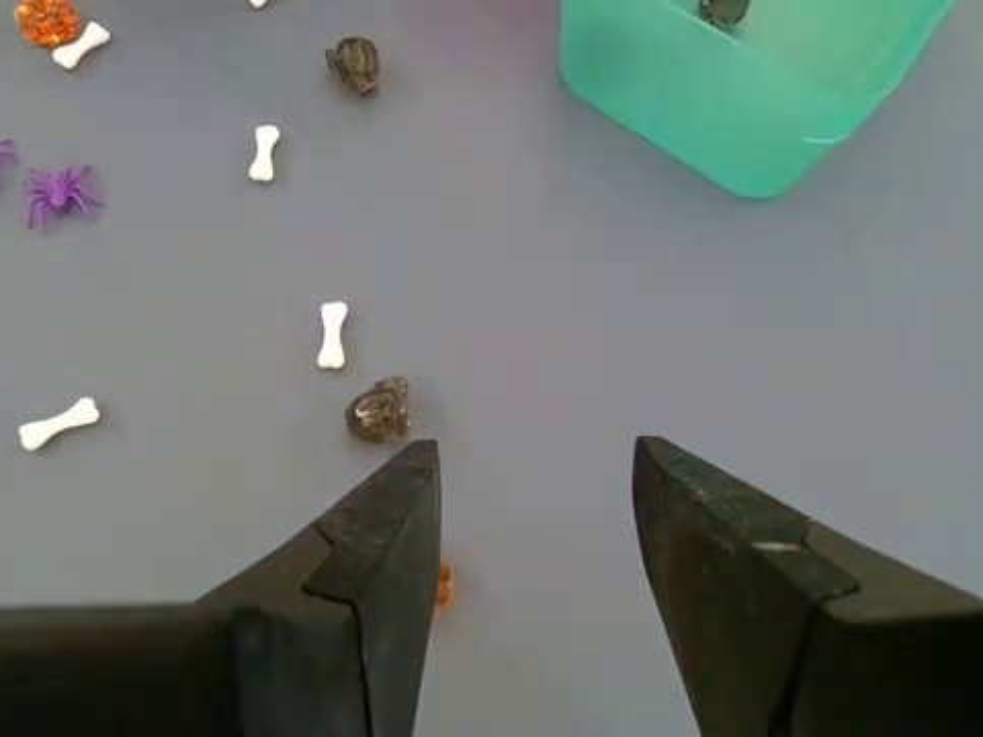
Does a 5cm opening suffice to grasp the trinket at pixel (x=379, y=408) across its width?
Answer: Yes.
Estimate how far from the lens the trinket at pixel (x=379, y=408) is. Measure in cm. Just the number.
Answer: 21.8
